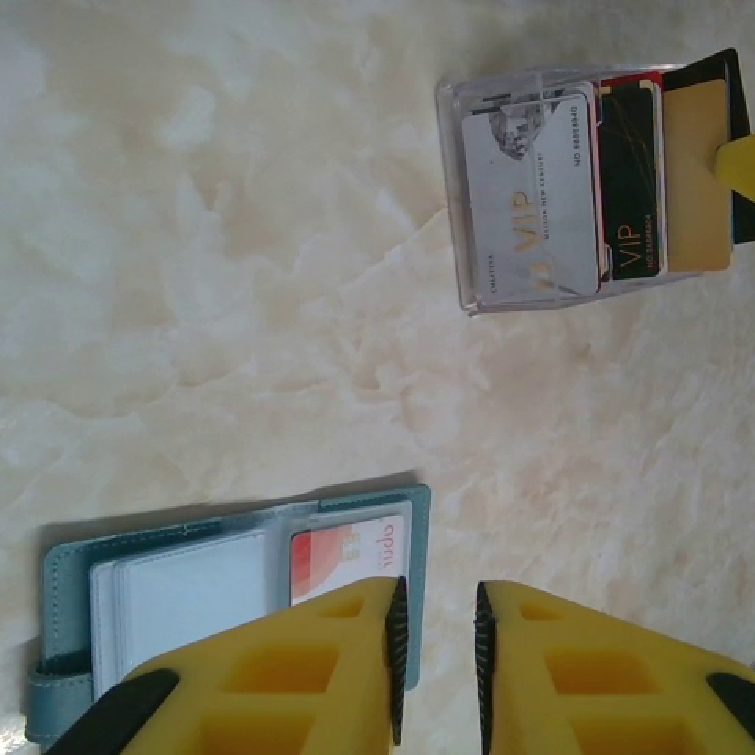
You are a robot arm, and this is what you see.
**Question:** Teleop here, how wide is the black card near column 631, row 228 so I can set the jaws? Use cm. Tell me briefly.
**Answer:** I'd estimate 2.7 centimetres.

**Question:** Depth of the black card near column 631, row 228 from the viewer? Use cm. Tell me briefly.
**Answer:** The depth is 29.4 centimetres.

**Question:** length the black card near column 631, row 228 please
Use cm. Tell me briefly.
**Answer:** Roughly 8.8 centimetres.

